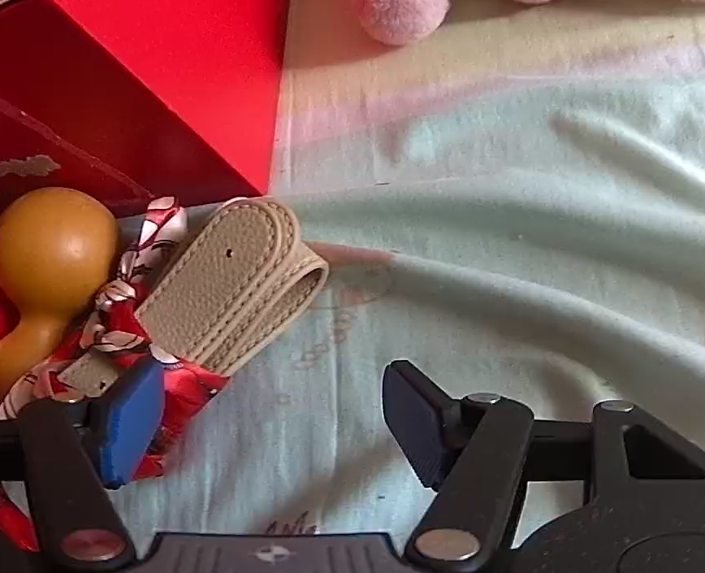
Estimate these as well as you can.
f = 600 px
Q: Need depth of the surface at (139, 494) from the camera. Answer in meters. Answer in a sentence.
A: In this image, the depth of the surface at (139, 494) is roughly 0.206 meters.
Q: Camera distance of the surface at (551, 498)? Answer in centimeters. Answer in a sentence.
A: The camera is separated from the surface at (551, 498) by 13.9 centimeters.
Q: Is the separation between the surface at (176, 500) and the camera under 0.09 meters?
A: No
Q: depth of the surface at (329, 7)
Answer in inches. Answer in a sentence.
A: Seen from the camera, the surface at (329, 7) lies at a depth of 9.7 inches.
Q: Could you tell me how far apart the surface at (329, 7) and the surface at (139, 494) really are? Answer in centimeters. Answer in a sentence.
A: distance from the surface at (329, 7) to the surface at (139, 494) is roughly 21.6 centimeters
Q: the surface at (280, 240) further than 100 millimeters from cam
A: Yes
